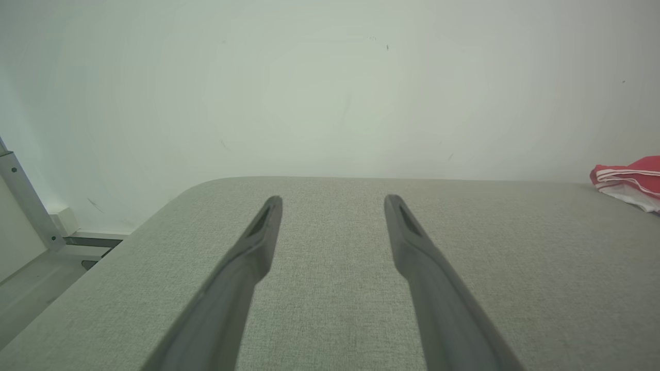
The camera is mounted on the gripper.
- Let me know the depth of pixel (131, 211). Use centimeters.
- 76.2 cm.
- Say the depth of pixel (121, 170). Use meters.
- 0.703 m.
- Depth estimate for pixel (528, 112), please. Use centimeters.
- 58.4 cm.
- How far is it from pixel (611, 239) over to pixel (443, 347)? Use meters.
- 0.423 m.
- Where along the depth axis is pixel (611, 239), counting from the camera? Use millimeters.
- 310 mm.
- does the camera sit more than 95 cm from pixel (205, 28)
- No.
